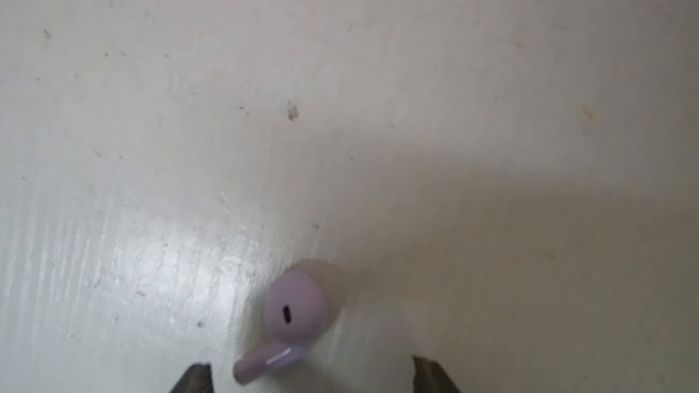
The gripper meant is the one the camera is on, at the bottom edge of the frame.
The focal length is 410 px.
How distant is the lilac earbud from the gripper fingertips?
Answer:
The gap from the gripper tips to the lilac earbud is around 1.8 cm.
